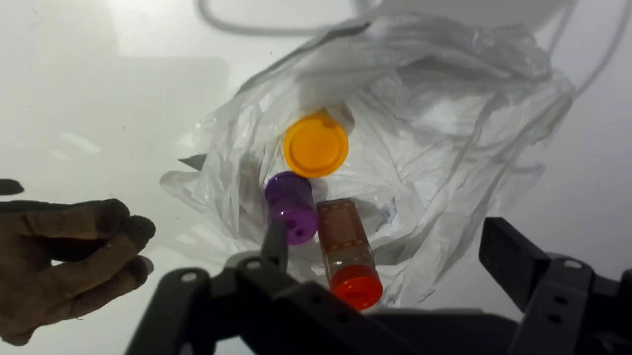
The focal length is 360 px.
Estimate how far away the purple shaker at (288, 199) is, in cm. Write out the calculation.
Physical size ~ 7.0 cm
Edges: (282, 172), (299, 243)
Apparent size = sqrt((299 - 282)**2 + (243 - 172)**2) = 73 px
Distance = focal length * physical size / apparent size = 360 * 7.0 / 73 = 34.5 cm
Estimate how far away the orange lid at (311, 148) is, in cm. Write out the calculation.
Physical size ~ 5.0 cm
Edges: (288, 163), (343, 129)
Apparent size = sqrt((343 - 288)**2 + (163 - 129)**2) = 65 px
Distance = focal length * physical size / apparent size = 360 * 5.0 / 65 = 27.7 cm
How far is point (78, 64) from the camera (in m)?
0.27
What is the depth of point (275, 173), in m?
0.35
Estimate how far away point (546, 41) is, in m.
0.32
